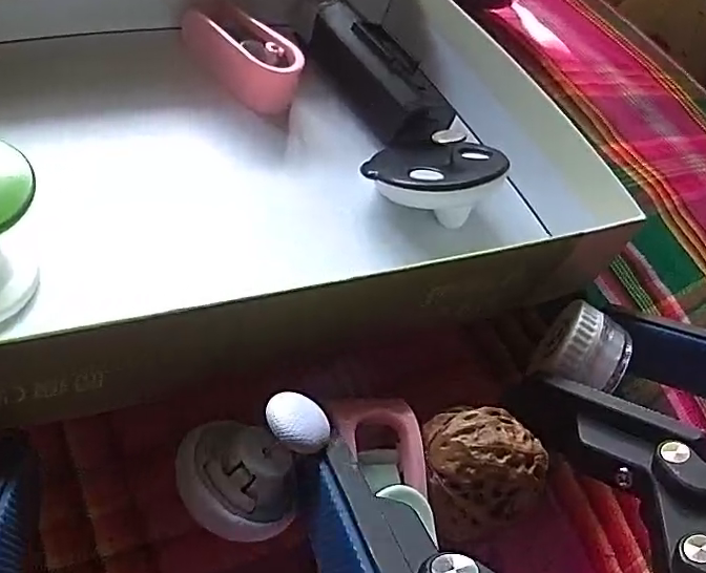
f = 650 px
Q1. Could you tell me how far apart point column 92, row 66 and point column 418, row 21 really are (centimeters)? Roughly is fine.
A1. 13 cm

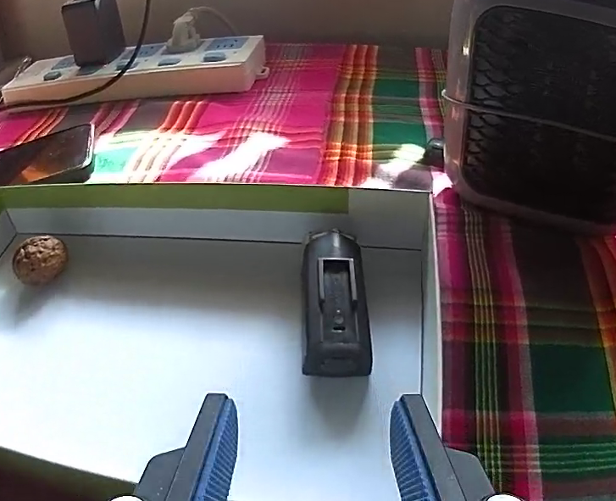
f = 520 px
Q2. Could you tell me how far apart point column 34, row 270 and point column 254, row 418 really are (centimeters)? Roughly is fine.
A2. 14 cm

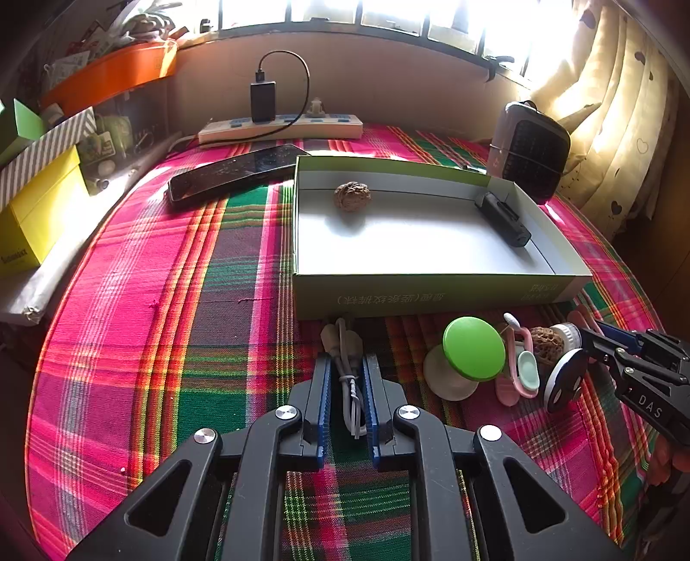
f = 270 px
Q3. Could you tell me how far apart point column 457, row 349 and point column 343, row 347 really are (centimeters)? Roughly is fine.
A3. 5 cm

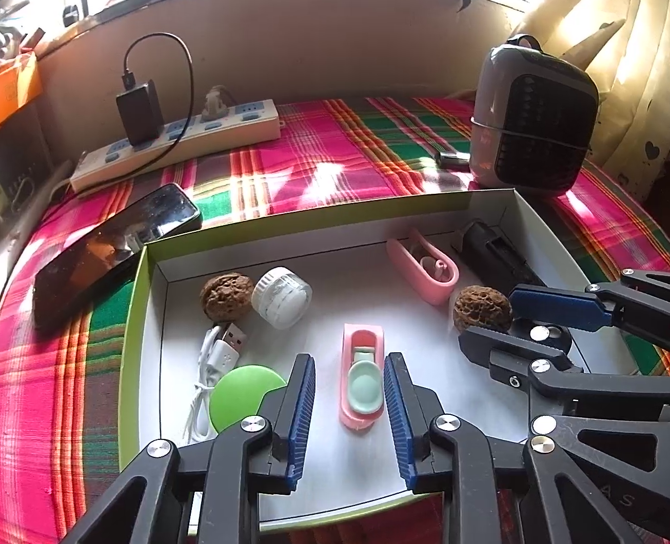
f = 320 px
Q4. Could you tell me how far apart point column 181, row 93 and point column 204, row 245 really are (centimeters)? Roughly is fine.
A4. 36 cm

